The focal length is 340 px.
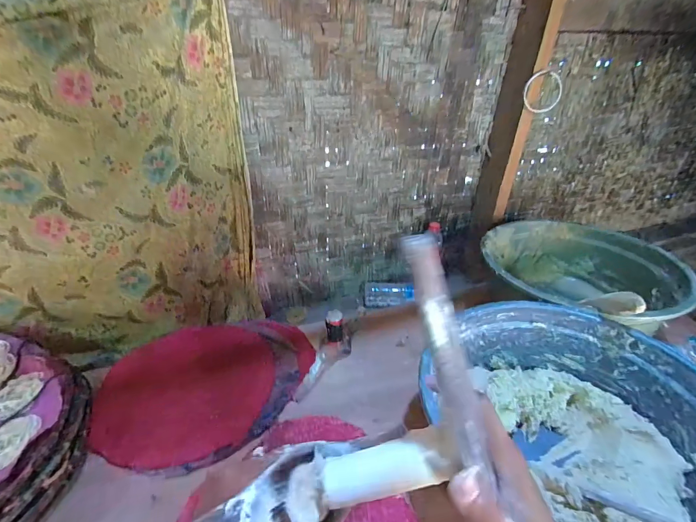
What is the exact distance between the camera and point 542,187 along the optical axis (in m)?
1.18

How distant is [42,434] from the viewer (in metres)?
0.49

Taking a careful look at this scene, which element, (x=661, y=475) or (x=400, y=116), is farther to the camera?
(x=400, y=116)

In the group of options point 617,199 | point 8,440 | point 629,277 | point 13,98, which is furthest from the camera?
point 617,199

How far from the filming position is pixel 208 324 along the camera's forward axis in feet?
2.87

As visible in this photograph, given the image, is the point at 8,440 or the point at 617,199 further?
the point at 617,199

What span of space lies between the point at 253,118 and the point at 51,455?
2.313 feet

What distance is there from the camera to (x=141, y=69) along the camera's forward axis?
588 millimetres

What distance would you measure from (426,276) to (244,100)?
28.21 inches

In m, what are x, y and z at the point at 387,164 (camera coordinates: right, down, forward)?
(0.109, -0.270, 0.957)

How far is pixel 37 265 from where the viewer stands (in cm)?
66.4

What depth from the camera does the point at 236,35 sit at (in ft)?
2.26

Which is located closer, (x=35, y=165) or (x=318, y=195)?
(x=35, y=165)

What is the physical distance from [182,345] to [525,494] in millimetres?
787

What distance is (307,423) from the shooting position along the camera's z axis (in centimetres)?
63.3

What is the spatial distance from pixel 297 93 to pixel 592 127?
96.5cm

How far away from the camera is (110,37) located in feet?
1.79

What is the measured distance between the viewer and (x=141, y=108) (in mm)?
612

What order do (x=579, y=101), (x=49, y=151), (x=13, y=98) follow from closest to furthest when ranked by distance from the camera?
(x=13, y=98) < (x=49, y=151) < (x=579, y=101)

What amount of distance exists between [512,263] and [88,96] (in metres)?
1.05

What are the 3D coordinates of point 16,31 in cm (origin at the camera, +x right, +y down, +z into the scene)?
(-48.4, -33.5, 49.9)

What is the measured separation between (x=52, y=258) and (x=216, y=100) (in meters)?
0.45

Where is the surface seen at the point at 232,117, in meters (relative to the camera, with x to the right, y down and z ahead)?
(-0.251, -0.312, 0.743)
